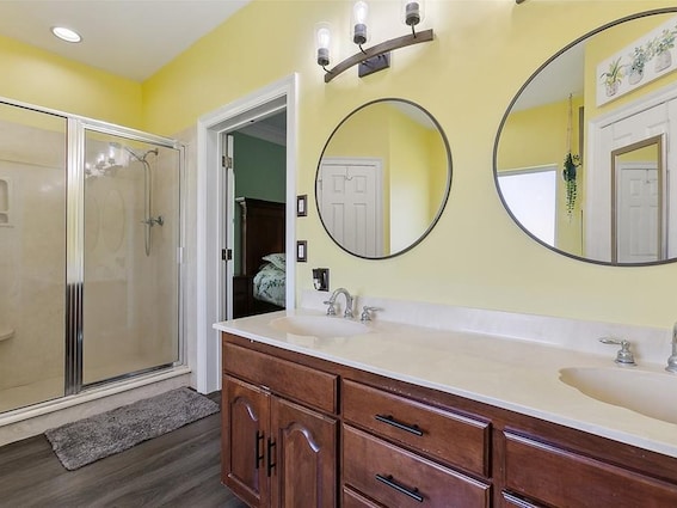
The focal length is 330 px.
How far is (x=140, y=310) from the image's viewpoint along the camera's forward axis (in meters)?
2.86

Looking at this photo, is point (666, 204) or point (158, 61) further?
point (158, 61)

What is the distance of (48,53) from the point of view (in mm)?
2683

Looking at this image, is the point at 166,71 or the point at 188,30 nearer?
the point at 188,30

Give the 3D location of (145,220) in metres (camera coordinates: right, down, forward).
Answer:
(-1.69, -0.29, 2.89)

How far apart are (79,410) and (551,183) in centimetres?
289

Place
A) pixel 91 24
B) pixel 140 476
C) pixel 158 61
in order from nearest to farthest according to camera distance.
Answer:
pixel 140 476
pixel 91 24
pixel 158 61

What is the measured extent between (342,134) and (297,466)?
4.82 ft

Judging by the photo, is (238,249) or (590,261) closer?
(590,261)

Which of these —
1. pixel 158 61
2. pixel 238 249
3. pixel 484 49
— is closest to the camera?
pixel 484 49

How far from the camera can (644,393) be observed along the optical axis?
2.87ft

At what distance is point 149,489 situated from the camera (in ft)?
5.04

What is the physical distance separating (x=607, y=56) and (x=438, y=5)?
2.24 ft

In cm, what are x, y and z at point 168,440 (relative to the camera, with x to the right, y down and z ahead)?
(-99, 108, 193)

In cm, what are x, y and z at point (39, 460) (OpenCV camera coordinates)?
(-156, 108, 173)

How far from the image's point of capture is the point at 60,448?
5.93ft

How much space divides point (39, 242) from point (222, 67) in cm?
190

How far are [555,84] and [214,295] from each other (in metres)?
2.38

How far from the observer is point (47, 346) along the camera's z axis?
2494 millimetres

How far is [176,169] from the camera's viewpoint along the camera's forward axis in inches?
109

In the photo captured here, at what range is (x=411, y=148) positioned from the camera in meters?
1.50

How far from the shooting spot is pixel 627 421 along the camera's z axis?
623 millimetres

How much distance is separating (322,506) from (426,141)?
140 cm
